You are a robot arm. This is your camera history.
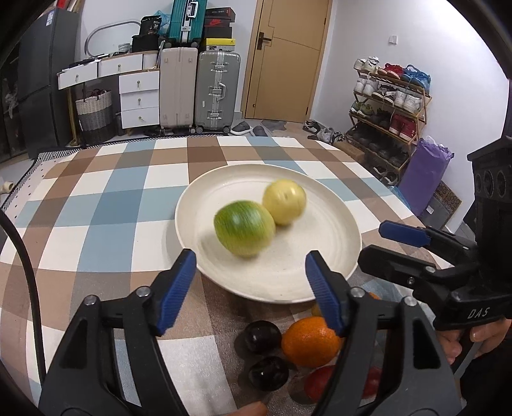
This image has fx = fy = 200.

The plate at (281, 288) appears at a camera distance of 15.5 cm.
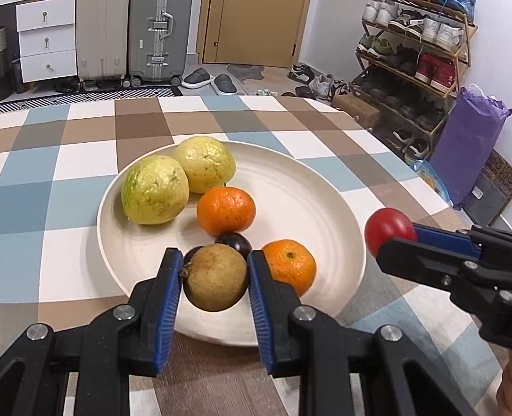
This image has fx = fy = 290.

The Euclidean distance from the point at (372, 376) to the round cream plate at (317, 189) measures 20.6 cm.
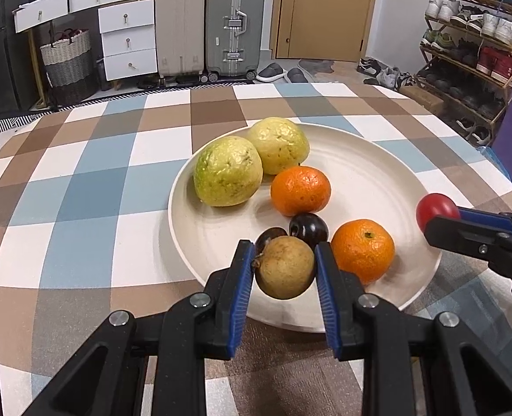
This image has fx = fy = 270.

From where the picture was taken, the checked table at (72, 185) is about 21.9 cm away.
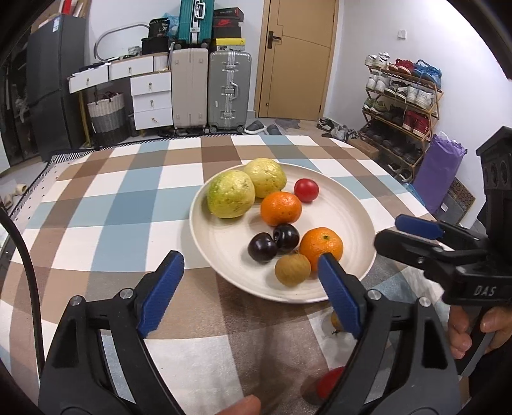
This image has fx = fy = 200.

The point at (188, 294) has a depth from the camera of 14.3 cm.
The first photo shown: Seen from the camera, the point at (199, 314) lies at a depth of 13.1 cm.
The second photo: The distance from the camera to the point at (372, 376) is 7.1 cm.
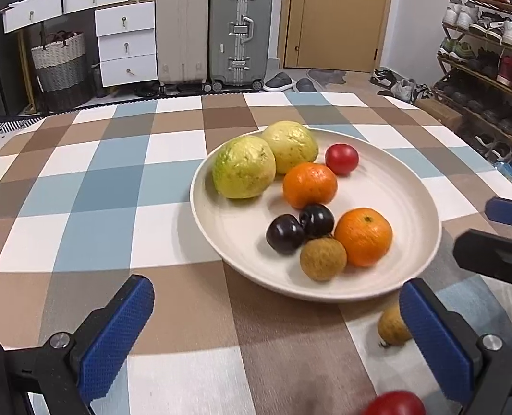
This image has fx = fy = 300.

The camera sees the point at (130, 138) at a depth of 32.2 cm.
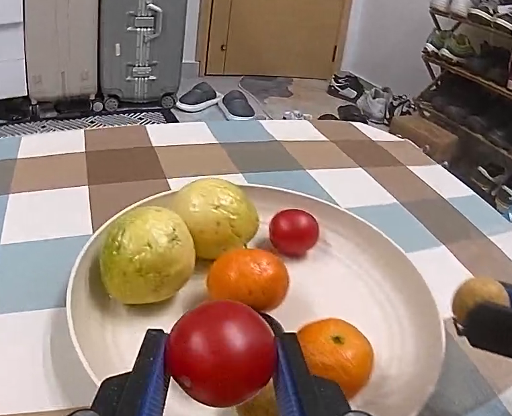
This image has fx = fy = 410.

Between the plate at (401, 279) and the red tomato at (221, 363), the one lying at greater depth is the plate.
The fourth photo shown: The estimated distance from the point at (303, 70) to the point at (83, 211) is 241.8 cm.
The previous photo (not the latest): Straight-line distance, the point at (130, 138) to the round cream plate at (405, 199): 30.4 cm.
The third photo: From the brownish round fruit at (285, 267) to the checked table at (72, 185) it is 22.5 cm.
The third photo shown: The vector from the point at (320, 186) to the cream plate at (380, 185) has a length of 8.7 cm.
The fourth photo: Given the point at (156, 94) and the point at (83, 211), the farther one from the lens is the point at (156, 94).
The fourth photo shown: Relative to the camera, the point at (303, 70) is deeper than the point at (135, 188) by 162.9 cm.
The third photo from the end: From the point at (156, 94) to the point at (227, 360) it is 171.0 cm.
